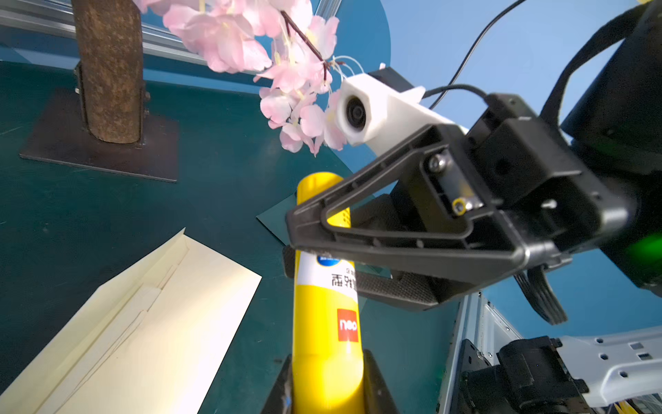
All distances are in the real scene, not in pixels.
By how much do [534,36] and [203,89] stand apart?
0.622 m

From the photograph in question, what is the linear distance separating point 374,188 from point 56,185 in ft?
1.113

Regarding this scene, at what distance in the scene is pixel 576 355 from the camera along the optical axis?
0.287 metres

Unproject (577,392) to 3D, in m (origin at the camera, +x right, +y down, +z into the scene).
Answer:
(0.292, 0.183, 0.268)

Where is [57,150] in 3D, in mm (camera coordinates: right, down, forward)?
(-307, -78, 263)

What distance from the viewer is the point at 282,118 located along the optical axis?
0.185 meters

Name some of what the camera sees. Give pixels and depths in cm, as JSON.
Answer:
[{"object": "glue stick", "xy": [322, 329], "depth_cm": 8.3}]

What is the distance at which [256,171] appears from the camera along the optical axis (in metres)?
0.422

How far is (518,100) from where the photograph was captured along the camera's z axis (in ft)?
0.366

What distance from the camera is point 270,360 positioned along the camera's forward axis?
25.6 centimetres

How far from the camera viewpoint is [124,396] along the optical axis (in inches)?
7.24

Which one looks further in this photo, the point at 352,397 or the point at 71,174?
the point at 71,174

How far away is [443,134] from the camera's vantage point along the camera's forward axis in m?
0.110

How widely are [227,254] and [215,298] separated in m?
0.058

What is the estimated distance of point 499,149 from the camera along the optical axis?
0.097 m

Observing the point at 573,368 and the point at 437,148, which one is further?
the point at 573,368

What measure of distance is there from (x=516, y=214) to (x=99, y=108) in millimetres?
394

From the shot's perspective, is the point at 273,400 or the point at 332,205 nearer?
the point at 273,400
